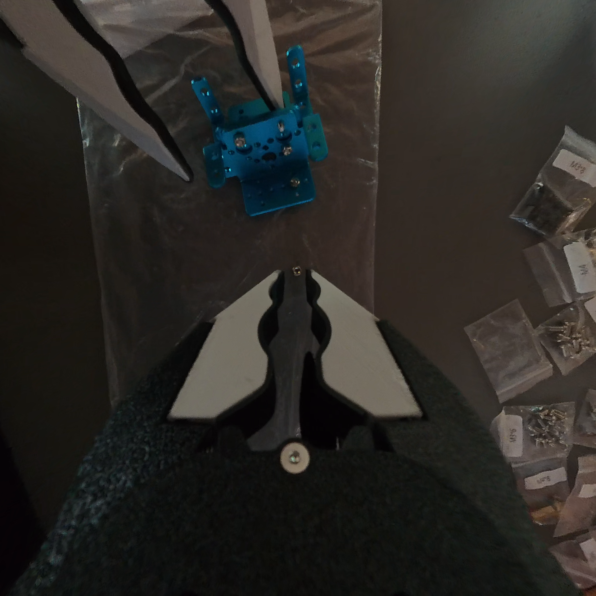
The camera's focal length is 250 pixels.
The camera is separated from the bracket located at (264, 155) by 134 millimeters.
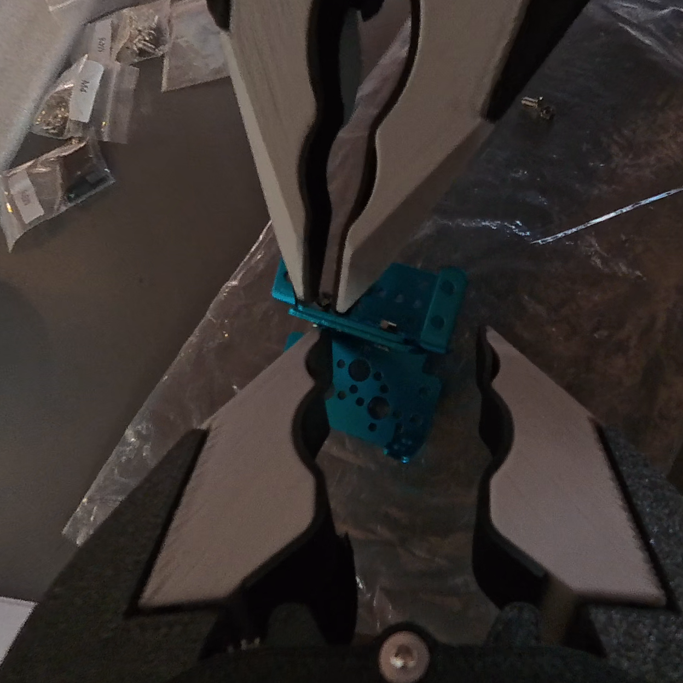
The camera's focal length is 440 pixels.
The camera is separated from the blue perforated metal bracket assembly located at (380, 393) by 146 millimeters.
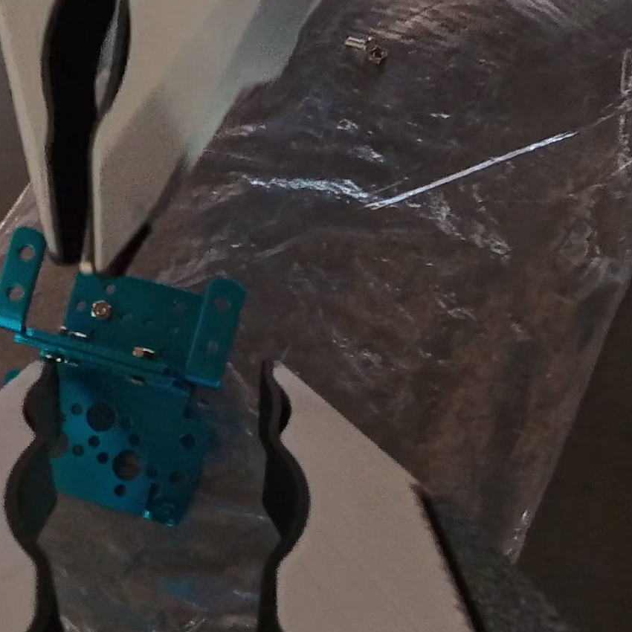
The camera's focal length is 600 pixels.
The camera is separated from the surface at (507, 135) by 215 millimeters.
